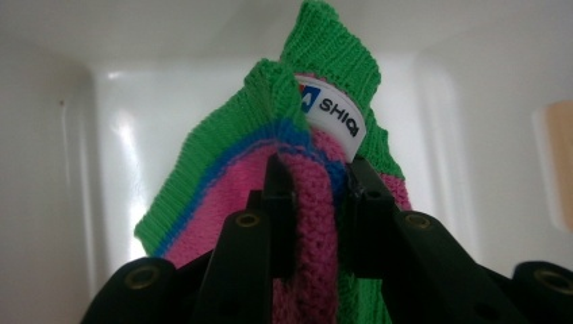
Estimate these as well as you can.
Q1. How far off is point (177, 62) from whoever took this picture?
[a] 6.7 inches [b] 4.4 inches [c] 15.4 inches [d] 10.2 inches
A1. a

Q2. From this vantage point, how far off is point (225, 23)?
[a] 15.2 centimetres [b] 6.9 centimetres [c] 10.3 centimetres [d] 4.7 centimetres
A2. a

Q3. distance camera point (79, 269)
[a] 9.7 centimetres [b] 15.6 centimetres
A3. b

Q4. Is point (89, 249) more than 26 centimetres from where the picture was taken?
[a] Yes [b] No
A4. b

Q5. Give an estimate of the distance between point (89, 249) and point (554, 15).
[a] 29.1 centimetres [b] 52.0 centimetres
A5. a

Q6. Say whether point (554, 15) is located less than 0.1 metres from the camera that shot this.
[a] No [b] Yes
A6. a

